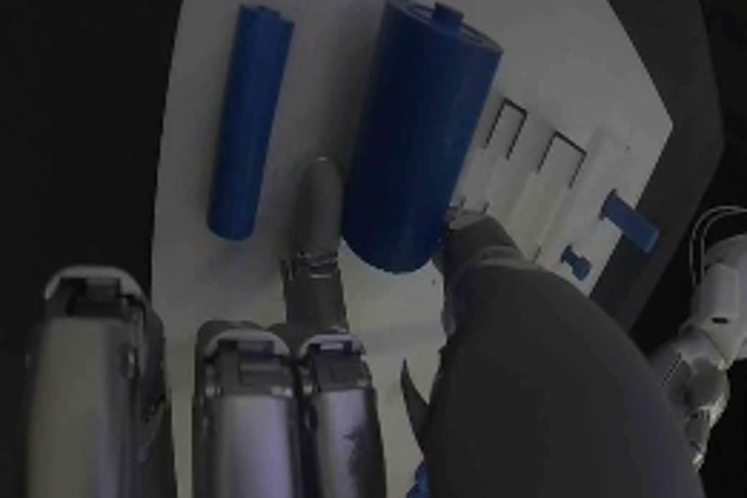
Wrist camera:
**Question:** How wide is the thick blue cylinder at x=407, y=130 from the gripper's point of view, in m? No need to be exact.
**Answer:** 0.03

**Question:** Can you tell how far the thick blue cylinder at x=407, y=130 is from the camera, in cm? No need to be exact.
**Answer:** 10

